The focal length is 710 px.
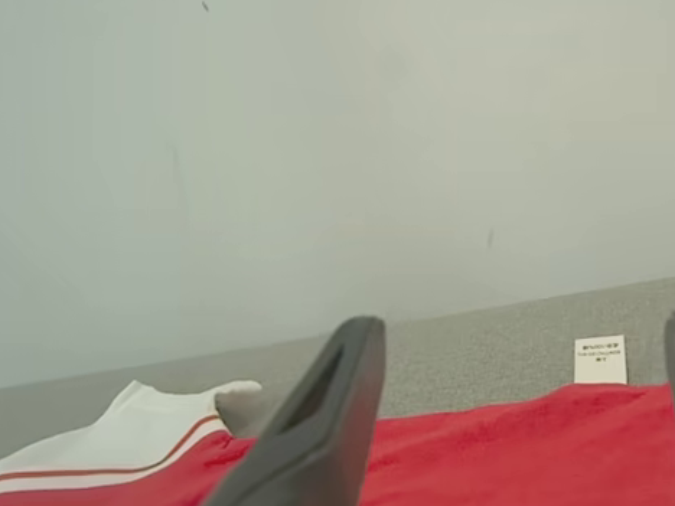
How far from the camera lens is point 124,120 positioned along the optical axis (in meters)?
0.733

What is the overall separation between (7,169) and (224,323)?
0.801ft

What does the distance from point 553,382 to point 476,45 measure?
33.8 cm

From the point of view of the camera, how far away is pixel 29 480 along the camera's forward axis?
0.406 m

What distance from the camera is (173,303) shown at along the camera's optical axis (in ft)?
2.576

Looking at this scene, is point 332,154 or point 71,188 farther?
point 71,188

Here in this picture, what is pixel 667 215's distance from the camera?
22.63 inches

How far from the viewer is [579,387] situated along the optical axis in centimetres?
32.2

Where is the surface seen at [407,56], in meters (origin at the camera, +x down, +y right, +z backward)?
(-0.164, 0.059, -0.618)

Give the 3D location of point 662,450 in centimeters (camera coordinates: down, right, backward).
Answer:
(8.1, 13.1, -26.8)

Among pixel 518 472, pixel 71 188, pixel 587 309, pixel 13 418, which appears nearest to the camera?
pixel 518 472

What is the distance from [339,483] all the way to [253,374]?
1.396ft

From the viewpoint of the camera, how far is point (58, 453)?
0.452 metres

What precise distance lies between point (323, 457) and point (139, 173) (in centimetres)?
68.9

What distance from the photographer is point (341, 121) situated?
658 mm

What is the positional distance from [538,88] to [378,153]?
153 millimetres

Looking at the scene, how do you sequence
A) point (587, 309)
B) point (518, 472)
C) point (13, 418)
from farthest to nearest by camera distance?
point (13, 418)
point (587, 309)
point (518, 472)

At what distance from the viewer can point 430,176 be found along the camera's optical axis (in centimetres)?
64.5

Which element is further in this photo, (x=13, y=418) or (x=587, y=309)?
(x=13, y=418)

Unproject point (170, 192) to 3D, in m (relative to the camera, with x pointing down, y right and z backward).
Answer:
(-0.055, -0.147, -0.742)

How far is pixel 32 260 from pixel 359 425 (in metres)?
0.784

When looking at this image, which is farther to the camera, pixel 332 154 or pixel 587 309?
pixel 332 154

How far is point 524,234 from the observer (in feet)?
2.066
